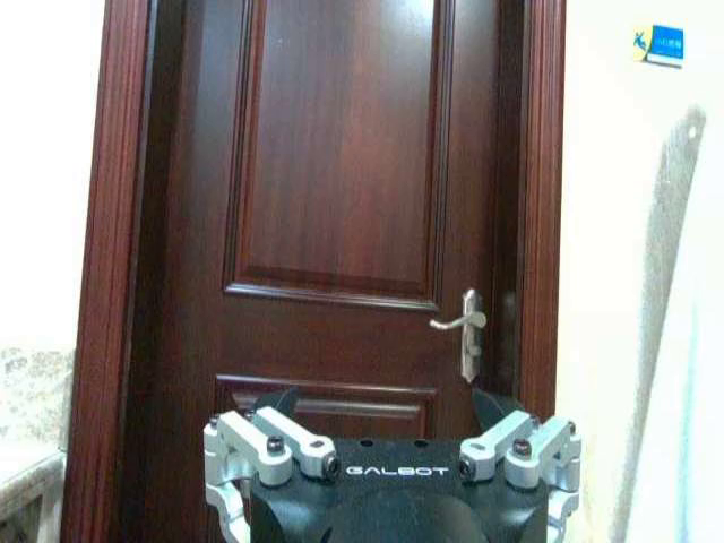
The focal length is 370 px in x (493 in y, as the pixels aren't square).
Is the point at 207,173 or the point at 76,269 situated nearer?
the point at 76,269

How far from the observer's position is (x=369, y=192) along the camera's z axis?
77.9 centimetres

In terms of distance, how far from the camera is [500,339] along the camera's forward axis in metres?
0.75

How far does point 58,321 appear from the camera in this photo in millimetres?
600

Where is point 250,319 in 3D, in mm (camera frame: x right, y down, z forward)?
(-233, 70, 736)

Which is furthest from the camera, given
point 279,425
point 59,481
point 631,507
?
point 631,507

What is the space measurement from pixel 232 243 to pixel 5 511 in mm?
429

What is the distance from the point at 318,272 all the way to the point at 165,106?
1.229ft

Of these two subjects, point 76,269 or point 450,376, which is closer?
point 76,269

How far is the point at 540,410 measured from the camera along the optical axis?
2.199ft

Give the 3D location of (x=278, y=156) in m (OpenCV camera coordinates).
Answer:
(-0.182, -0.180, 0.757)

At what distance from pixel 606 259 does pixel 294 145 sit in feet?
2.15

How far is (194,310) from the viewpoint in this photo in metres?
0.72

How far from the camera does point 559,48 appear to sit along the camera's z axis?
0.72 meters

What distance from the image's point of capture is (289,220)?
0.76 metres

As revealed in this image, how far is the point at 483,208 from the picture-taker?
0.80 m

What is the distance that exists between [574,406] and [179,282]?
2.586ft

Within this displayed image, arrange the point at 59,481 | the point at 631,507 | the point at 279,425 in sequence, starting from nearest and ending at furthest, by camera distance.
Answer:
1. the point at 279,425
2. the point at 59,481
3. the point at 631,507

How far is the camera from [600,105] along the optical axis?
0.75 m

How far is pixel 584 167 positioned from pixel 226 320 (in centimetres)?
75.1

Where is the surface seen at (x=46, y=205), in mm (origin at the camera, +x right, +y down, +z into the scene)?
(-536, -84, 612)

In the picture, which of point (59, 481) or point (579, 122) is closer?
point (59, 481)

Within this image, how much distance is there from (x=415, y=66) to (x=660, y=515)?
2.761 ft
